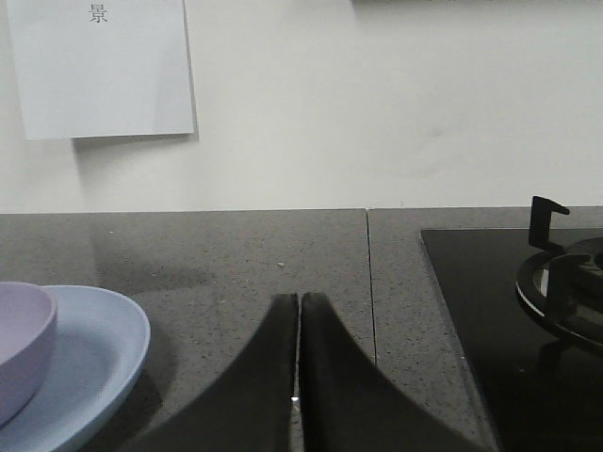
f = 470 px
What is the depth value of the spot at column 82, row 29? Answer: Roughly 58.8 centimetres
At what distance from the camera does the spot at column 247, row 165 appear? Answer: Roughly 64.2 centimetres
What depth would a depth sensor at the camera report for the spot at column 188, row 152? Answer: Roughly 64.6 centimetres
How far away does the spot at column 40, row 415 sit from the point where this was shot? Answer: Roughly 27.1 centimetres
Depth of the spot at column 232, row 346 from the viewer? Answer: Roughly 33.8 centimetres
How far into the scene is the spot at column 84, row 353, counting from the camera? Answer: Roughly 32.7 centimetres
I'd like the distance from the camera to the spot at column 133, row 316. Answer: Roughly 33.6 centimetres
